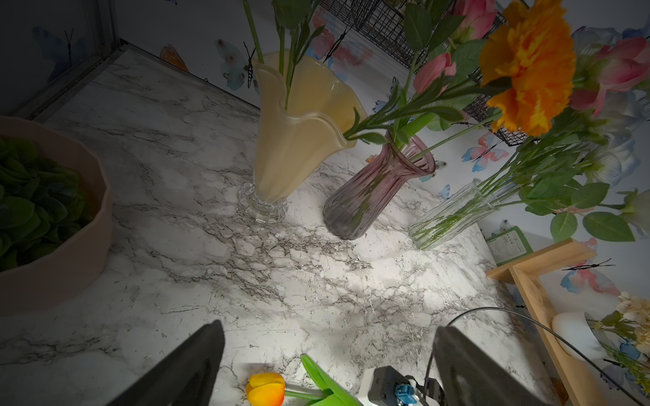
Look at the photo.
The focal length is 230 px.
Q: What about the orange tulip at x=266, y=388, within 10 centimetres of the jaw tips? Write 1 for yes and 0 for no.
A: 0
